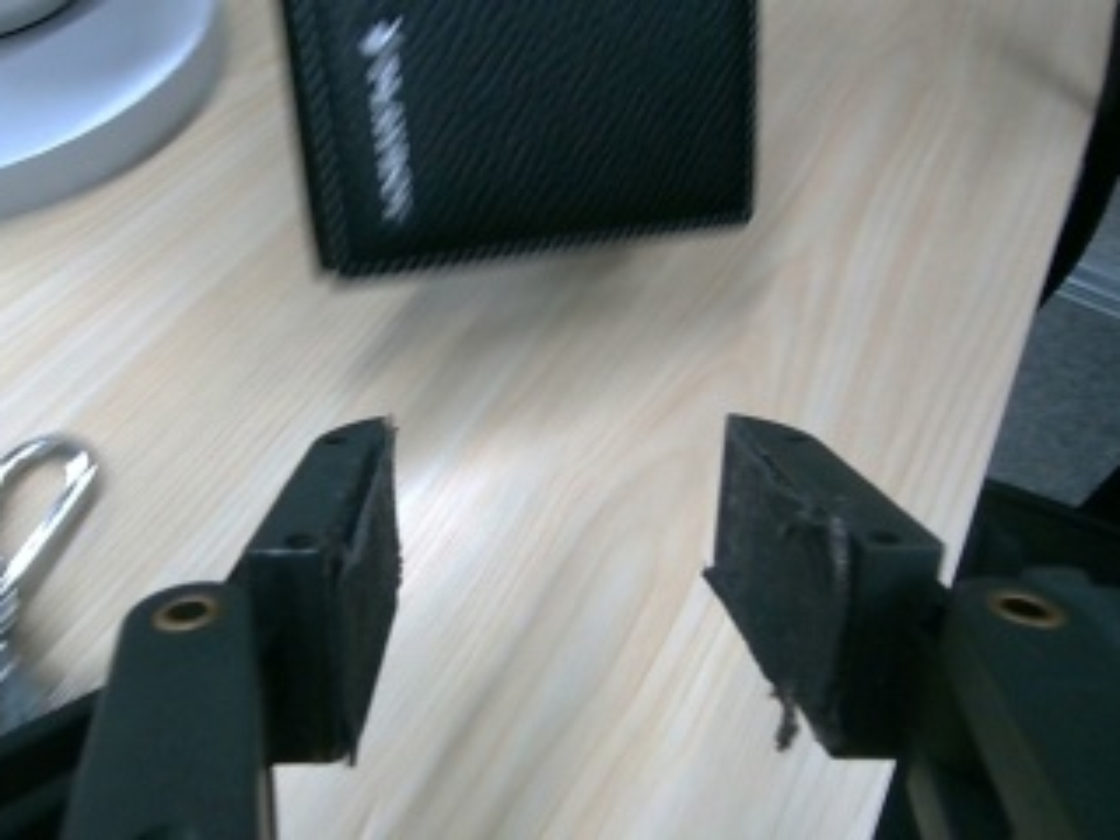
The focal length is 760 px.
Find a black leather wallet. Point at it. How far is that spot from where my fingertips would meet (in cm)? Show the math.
Where the fingertips would meet: at (565, 470), depth ~ 11.4 cm
Black leather wallet: at (523, 124), depth ~ 15.2 cm
Forward = object depth - fingertip depth = 15.2 - 11.4 = 3.8 cm
Right of the fingertips ~ -0.5 cm
Down from the fingertips ~ -6.7 cm
Total distance = sqrt(forward**2 + right**2 + down**2) = sqrt(3.8**2 + (-0.5)**2 + (-6.7)**2) = 7.7 cm
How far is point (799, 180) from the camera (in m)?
0.244
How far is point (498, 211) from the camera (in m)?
0.155
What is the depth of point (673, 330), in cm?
20.6
